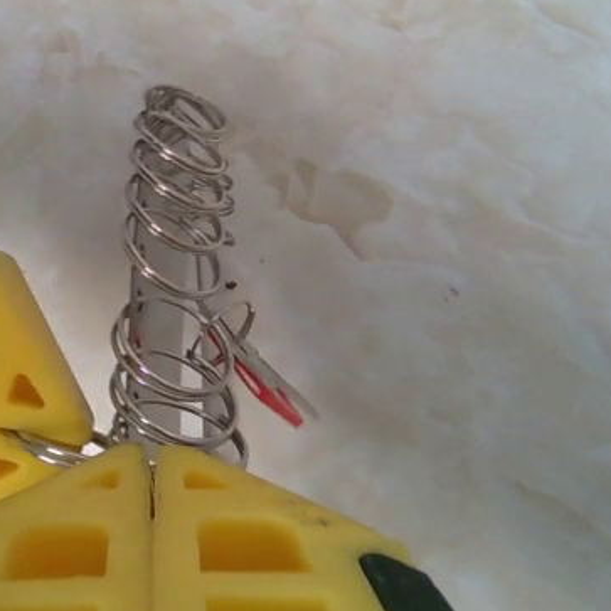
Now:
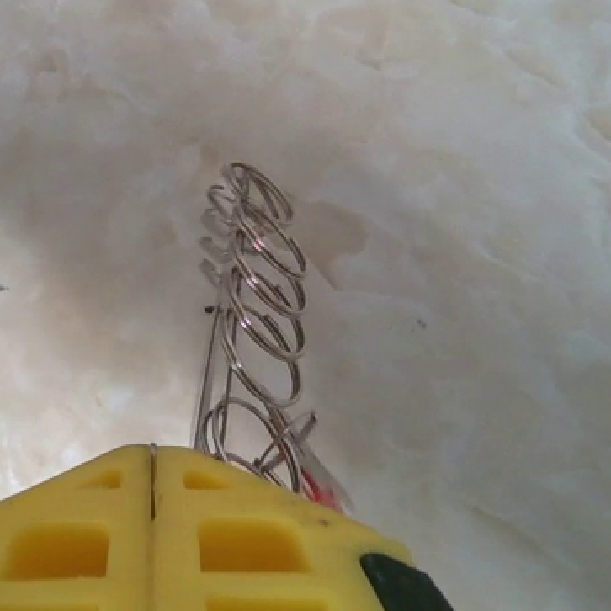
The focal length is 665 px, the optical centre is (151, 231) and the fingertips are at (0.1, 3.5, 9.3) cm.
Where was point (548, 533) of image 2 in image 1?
[598, 508]
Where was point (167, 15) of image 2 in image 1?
out of view
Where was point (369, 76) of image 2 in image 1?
[390, 39]
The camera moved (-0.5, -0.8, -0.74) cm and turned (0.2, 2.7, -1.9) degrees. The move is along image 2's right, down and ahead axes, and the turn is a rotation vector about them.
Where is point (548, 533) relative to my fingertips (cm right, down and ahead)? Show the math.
In image 1: (598, 508)
Lens distortion: small
Corrected for the turn = (598, 508) rotated by (-0.2, -2.7, 1.9) degrees = (545, 516)
Disparity in y = 516 − 533 = -17 px
Pixels from centre = 516 − 231 = 285 px
Depth = (focal length × move down − pixels from centre × move ahead) / disparity = (665 × (-0.8) − 285 × (-0.74)) / (-17) = (-532 − (-210.9)) / (-17) = -321.1 / (-17) = 18.9 cm
Right of the camera ≈ 11.4 cm
Down from the camera ≈ 8.7 cm
Offset = (right, down, depth) − fingertips = (11.4, 8.7, 18.9) − (0.1, 3.5, 9.3) = (11.3, 5.2, 9.6) cm
Is that point where the fingertips would close? no
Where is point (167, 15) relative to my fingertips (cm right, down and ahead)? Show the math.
In image 1: out of view, so can't triangulate
Estimated depth ≈ 30.6 cm
Right of the camera = (x − centre x) × depth / focal length = (167 − 151) × 30.6 / 665 = 0.7 cm
Down from the camera = (y − centre y) × depth / focal length = (15 − 231) × 30.6 / 665 = -9.9 cm
Offset = (right, down, depth) − fingertips = (0.7, -9.9, 30.6) − (0.1, 3.5, 9.3) = (0.6, -13.4, 21.3) cm
Is that point where the fingertips would close? no
